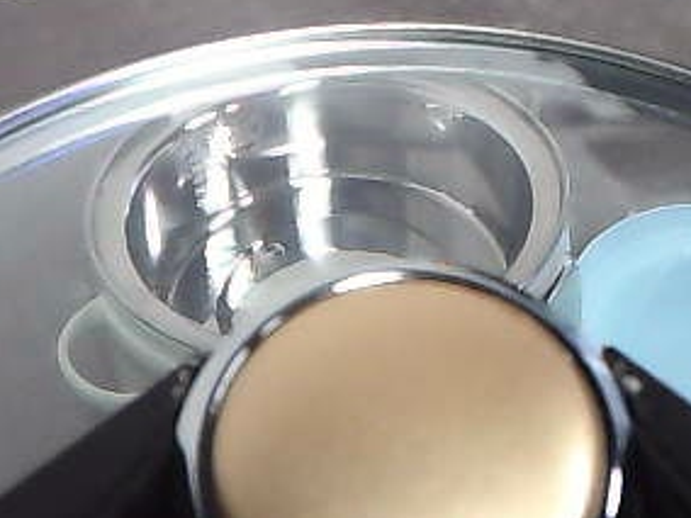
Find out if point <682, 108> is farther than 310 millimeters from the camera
no
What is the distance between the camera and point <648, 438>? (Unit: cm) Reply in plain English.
The distance from the camera to point <648, 438> is 10.6 centimeters.
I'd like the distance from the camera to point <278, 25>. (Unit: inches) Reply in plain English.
From where the picture was taken, point <278, 25> is about 33.5 inches away.
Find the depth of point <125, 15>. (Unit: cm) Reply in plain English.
In this image, the depth of point <125, 15> is roughly 87.1 centimeters.
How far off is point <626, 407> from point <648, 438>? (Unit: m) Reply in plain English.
Measured in 3D, the distance from point <648, 438> to point <626, 407> is 0.006 meters.
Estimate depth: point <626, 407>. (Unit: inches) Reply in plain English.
The range from the camera to point <626, 407> is 4.4 inches.
